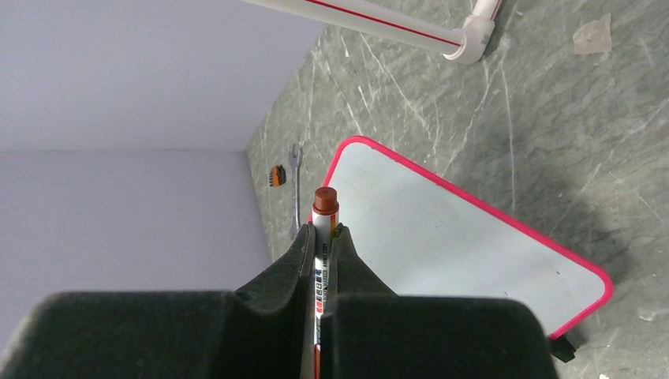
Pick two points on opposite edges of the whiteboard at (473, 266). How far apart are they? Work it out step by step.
True span ~ 27.8 cm
Endpoints: (324, 182), (575, 323)
Apparent span = sqrt((575 - 324)**2 + (323 - 182)**2) = 288 px
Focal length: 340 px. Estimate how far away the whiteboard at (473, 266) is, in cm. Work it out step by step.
Distance from the camera = focal length * true span / apparent span = 340 * 27.8 / 288 = 32.8 cm
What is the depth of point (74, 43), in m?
0.550
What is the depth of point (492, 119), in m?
0.404
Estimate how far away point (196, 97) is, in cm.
75.9
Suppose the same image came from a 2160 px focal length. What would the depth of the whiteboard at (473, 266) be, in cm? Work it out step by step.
Distance from the camera = focal length * true span / apparent span = 2160 * 27.8 / 288 = 208.5 cm
